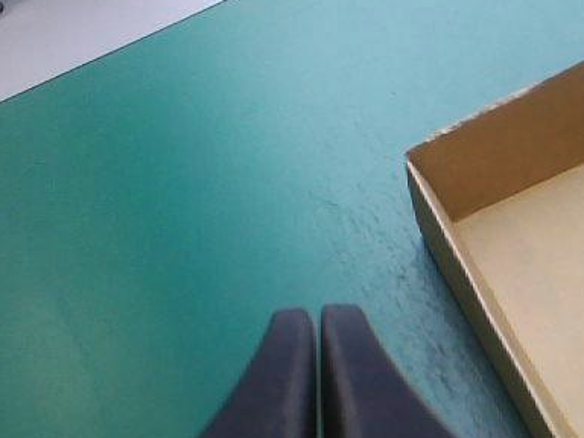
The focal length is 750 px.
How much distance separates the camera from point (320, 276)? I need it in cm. It's about 52.1 centimeters away.
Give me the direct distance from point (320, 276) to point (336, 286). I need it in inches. The distance is about 0.6 inches.
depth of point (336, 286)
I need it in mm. Maybe 514 millimeters.
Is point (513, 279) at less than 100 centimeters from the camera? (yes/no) yes
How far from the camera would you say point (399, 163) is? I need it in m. Point (399, 163) sits about 0.545 meters away.
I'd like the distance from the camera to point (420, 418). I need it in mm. Close to 85 millimeters.
